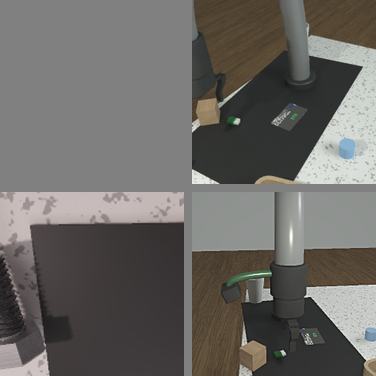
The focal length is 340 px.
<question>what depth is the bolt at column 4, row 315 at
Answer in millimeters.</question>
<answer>199</answer>
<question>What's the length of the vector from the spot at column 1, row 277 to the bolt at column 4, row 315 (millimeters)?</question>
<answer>21</answer>
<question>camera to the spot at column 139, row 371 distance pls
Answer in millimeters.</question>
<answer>223</answer>
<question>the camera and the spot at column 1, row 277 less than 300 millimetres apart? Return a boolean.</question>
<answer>true</answer>
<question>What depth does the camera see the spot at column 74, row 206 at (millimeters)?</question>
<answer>200</answer>
